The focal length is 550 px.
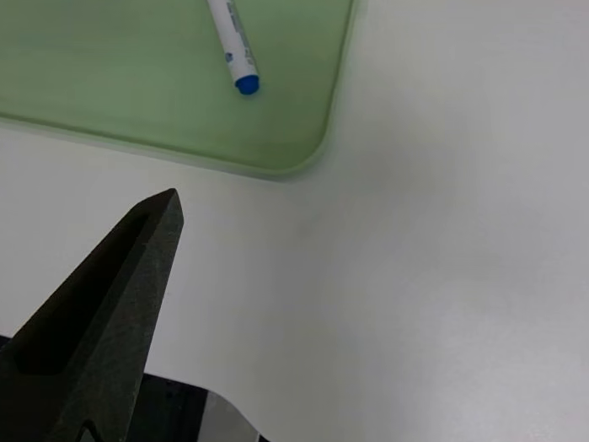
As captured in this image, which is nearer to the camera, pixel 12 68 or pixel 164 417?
pixel 12 68

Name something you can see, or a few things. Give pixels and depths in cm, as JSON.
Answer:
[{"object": "desk", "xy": [437, 332], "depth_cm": 32.5}]

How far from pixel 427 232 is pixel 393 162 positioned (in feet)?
0.16

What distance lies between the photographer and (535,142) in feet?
1.05

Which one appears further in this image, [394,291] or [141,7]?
[141,7]

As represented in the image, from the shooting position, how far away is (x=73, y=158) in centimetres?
38.9

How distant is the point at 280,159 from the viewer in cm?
35.4

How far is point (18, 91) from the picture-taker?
40.0 cm

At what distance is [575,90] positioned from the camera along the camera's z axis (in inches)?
12.50

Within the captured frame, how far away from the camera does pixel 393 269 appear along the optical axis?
334 mm

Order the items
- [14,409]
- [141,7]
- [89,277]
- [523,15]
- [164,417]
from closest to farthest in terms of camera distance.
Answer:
[14,409] → [89,277] → [523,15] → [141,7] → [164,417]

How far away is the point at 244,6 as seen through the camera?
367mm

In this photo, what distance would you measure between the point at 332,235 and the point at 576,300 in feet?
0.50

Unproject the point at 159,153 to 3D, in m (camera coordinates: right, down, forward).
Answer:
(-0.088, -0.044, 0.371)

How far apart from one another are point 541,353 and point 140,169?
0.28 m

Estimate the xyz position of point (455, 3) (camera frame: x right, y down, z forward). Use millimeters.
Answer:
(102, -136, 338)

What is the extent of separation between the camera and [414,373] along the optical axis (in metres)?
0.33

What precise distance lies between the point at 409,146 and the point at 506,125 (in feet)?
0.20
